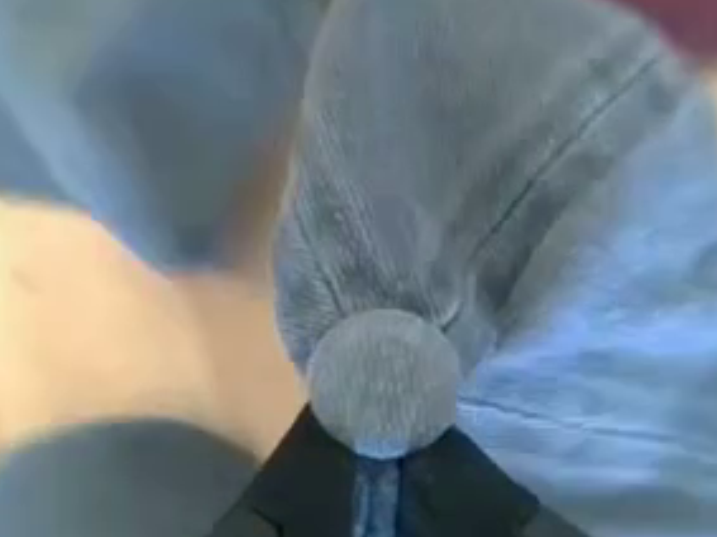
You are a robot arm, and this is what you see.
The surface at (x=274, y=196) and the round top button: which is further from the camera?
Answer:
the surface at (x=274, y=196)
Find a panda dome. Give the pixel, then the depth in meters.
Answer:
I don't see a panda dome.
